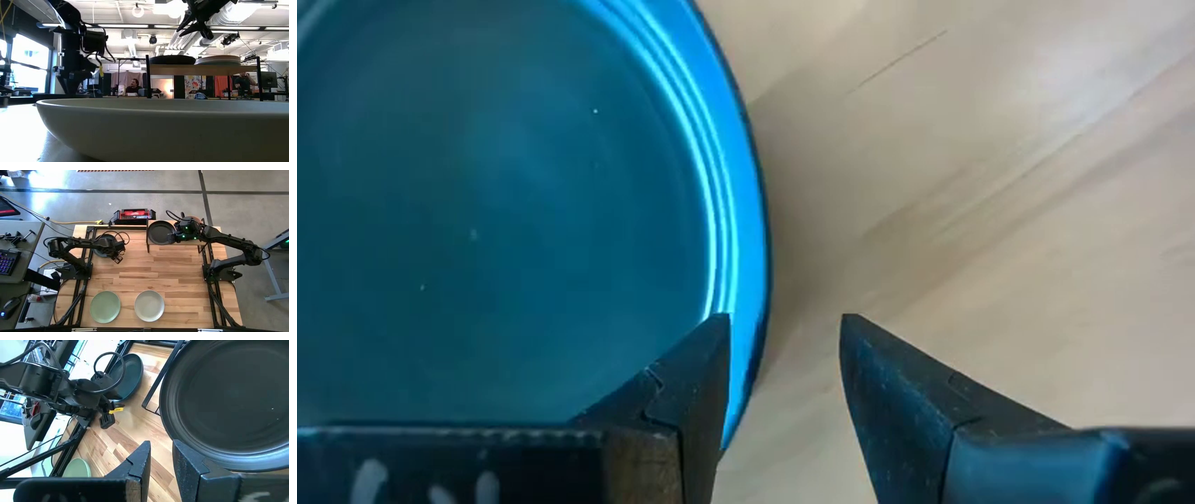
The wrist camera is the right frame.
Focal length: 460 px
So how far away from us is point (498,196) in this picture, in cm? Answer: 13.9 cm
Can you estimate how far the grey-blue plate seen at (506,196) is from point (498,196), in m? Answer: 0.003 m
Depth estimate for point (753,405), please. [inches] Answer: 5.5 in
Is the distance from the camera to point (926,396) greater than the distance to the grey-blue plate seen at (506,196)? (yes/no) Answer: no
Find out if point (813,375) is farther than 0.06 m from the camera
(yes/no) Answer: yes
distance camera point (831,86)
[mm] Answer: 117 mm
